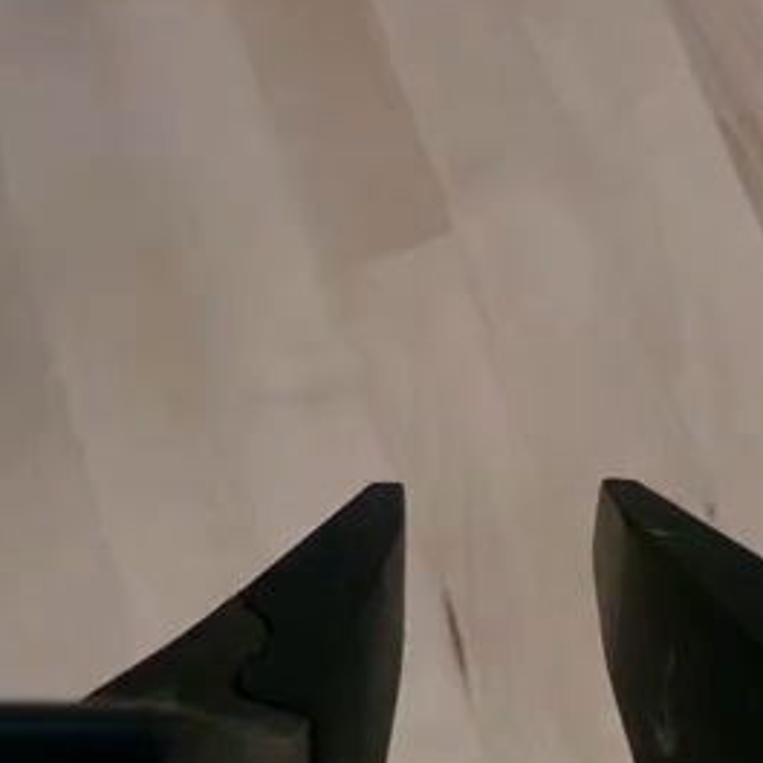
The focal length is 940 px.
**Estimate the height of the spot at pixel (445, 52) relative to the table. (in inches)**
0.0

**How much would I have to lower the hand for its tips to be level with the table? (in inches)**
7.4

